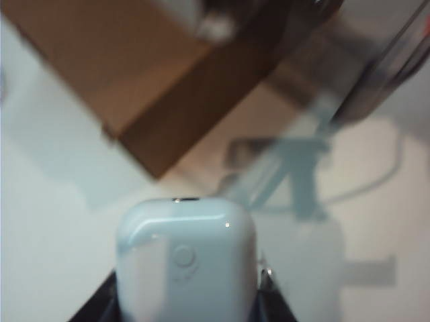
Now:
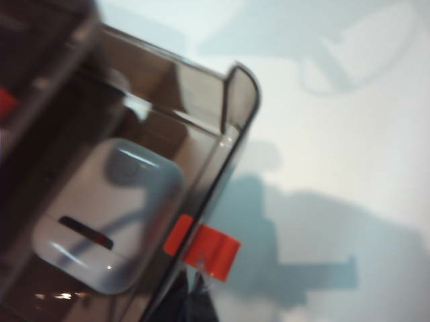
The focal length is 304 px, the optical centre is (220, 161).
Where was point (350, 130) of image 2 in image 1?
out of view
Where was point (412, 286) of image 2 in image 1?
out of view
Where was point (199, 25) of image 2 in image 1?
out of view
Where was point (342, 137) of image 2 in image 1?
out of view
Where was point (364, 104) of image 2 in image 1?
out of view
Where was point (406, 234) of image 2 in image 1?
out of view
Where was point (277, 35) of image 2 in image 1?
out of view
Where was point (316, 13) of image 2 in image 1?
out of view
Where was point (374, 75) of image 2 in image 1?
out of view
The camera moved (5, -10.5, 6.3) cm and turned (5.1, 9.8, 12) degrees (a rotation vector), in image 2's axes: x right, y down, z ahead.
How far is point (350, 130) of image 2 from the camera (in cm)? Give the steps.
Same point in image 1: out of view, so can't triangulate
Depth by eye ≈ 26.6 cm
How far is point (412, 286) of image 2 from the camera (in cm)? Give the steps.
Same point in image 1: out of view, so can't triangulate
Depth by eye ≈ 21.5 cm
